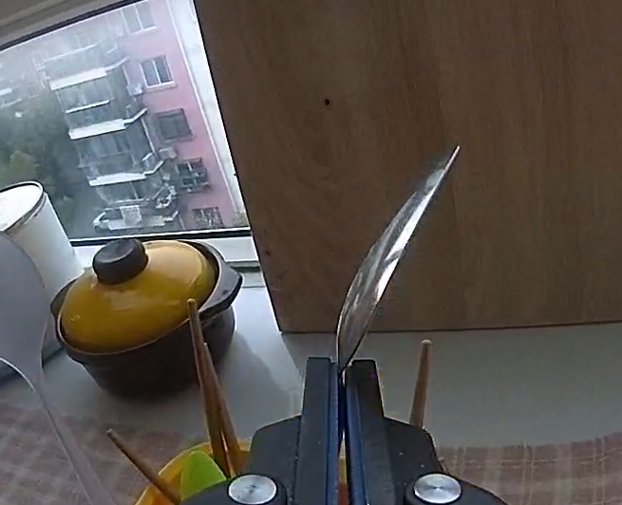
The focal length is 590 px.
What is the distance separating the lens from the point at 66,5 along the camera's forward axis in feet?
1.65

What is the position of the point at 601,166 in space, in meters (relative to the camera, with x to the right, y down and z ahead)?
(0.210, -0.060, 0.383)

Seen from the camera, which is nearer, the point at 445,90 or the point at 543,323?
the point at 445,90

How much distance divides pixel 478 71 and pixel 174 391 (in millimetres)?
364

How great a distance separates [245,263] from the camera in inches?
24.91

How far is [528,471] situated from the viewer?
34.9 centimetres

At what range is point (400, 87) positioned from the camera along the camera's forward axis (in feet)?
1.32

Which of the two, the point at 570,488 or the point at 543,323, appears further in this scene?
the point at 543,323

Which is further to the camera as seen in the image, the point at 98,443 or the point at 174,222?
the point at 174,222

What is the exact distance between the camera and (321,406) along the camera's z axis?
0.345 feet

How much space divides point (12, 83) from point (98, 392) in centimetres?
40.1

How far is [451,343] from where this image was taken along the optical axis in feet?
1.56

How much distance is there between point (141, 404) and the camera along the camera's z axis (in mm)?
501

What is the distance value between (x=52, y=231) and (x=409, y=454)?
0.58 metres

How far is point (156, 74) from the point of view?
591 millimetres

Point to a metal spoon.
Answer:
(396,253)

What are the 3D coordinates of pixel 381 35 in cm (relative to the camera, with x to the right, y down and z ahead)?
(4.9, -15.2, 38.8)

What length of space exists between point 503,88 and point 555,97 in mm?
37
